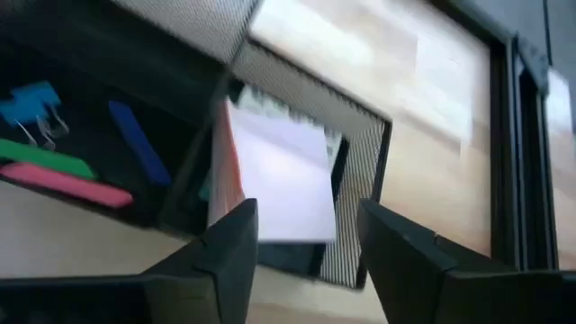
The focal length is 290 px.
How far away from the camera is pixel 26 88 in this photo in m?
0.14

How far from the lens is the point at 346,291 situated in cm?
20.4

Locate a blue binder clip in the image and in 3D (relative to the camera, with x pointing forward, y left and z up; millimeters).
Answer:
(37,103), at (142, 122, 28)

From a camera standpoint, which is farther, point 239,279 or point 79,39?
point 79,39

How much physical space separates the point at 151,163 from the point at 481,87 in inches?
14.02

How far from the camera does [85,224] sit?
0.15 meters

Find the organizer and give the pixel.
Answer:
[351,216]

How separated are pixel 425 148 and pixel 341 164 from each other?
0.367 feet

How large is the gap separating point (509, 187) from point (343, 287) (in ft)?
0.72

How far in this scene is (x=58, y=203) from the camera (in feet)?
0.48

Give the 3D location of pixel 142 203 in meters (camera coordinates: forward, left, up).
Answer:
(0.155, 0.076, -0.023)

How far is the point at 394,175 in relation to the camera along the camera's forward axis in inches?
9.77

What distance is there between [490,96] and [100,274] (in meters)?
0.41

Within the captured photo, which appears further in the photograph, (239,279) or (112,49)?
(112,49)

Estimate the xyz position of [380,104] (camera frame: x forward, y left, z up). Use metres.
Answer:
(0.259, -0.084, 0.050)

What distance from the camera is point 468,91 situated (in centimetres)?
32.1

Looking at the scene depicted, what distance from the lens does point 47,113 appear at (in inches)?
5.73

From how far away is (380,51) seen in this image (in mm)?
272

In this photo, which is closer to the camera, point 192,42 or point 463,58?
point 192,42
